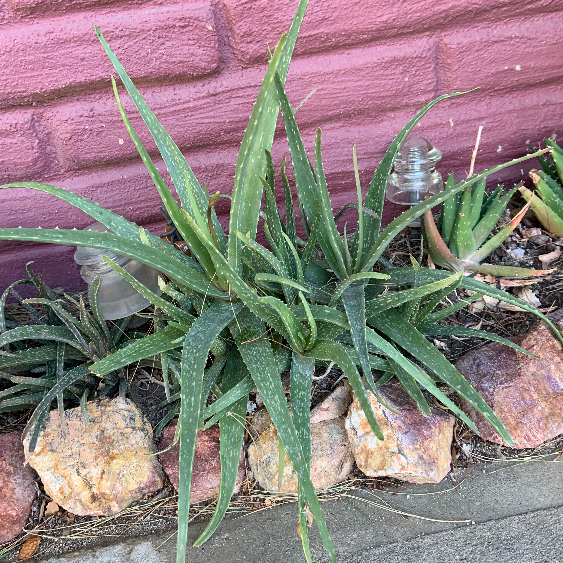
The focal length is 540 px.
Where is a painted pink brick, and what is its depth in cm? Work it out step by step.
Location: (236, 98)
Endpoints: (53, 138), (433, 67)
Size in the image = sqrt((433 - 53)**2 + (138 - 67)**2) = 387 px
Actual size ~ 45.2 cm
Depth = focal length * actual size / size in the image = 540 * 45.2 / 387 = 63.1 cm
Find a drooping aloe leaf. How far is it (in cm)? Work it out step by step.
Location: (229, 442)
Endpoints: (204, 542), (236, 348)
Size in the image = sqrt((236 - 204)**2 + (542 - 348)**2) = 197 px
Actual size ~ 16.5 cm
Depth = focal length * actual size / size in the image = 540 * 16.5 / 197 = 45.2 cm
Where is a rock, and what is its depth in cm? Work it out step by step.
Location: (97, 459)
Endpoints: (30, 464), (154, 451)
Size in the image = sqrt((154 - 30)**2 + (464 - 451)**2) = 125 px
Actual size ~ 11.7 cm
Depth = focal length * actual size / size in the image = 540 * 11.7 / 125 = 50.5 cm
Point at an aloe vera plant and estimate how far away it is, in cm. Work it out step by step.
Location: (473, 230)
Endpoints: (427, 211), (552, 271)
Size in the image = sqrt((552 - 427)**2 + (271 - 211)**2) = 139 px
Actual size ~ 15.4 cm
Depth = focal length * actual size / size in the image = 540 * 15.4 / 139 = 59.8 cm
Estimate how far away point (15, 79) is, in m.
0.59
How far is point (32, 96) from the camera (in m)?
0.60
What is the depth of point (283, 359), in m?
0.48
